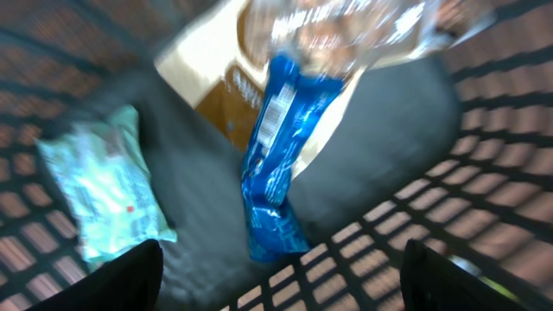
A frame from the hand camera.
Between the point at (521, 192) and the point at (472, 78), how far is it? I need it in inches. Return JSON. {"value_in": 4.1}
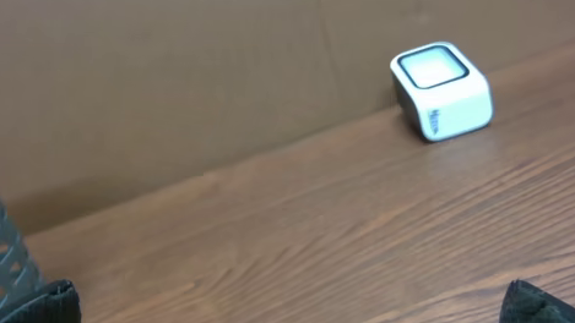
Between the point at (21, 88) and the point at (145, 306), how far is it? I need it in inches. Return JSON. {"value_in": 15.5}
